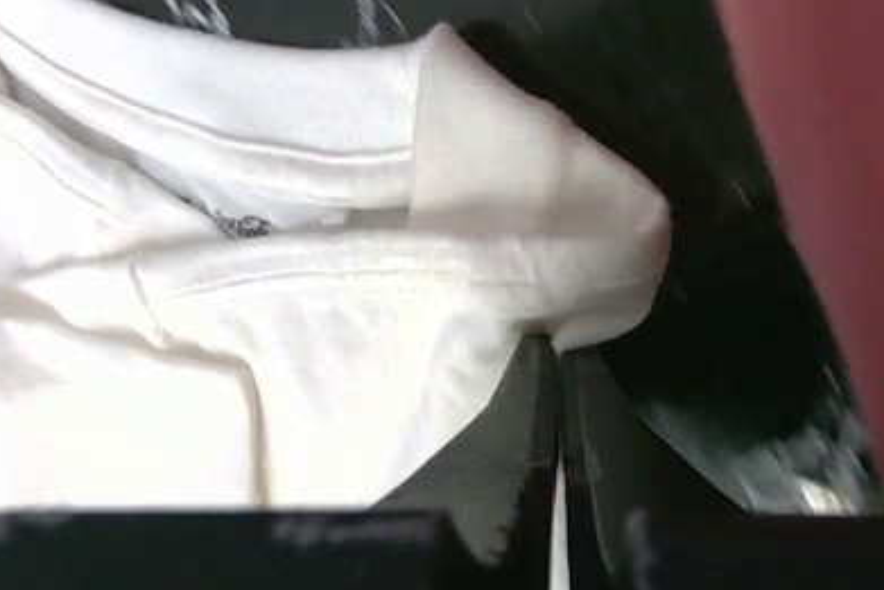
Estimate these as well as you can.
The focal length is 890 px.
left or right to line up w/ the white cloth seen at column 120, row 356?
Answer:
left
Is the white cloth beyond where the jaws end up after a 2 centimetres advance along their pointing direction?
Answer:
yes
